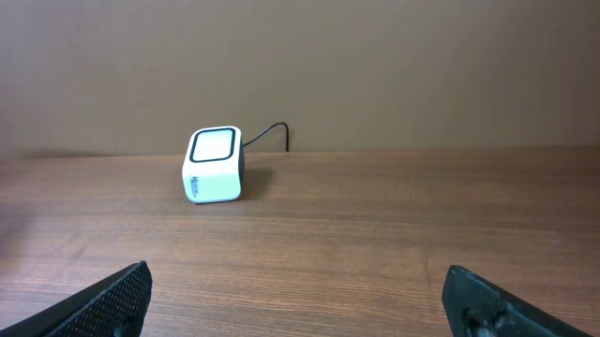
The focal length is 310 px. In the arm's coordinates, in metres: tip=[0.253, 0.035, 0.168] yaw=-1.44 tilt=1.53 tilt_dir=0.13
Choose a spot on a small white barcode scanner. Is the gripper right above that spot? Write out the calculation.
Small white barcode scanner: at (213, 163)
Where the gripper would land: below the image
Gap right in the image ≈ -0.143 m
Gap up in the image ≈ 0.354 m
Image right, in the arm's axes = (cos(yaw), sin(yaw)) = (cos(-1.44), sin(-1.44)) = (0.130, -0.991)
Image up, in the arm's axes = (-sin(yaw), cos(yaw)) = (0.991, 0.130)
Move = gap right × image right + gap up × image up = -0.143 × (0.130, -0.991) + 0.354 × (0.991, 0.130) = (0.332, 0.188) m
Target = tip + move = (0.253, 0.035) + (0.332, 0.188) = (0.585, 0.223) m
Length of the move = √(0.332² + 0.188²) = 0.382 m
Lined up (within 0.02 m)? 0.382 ≥ 0.02, so no
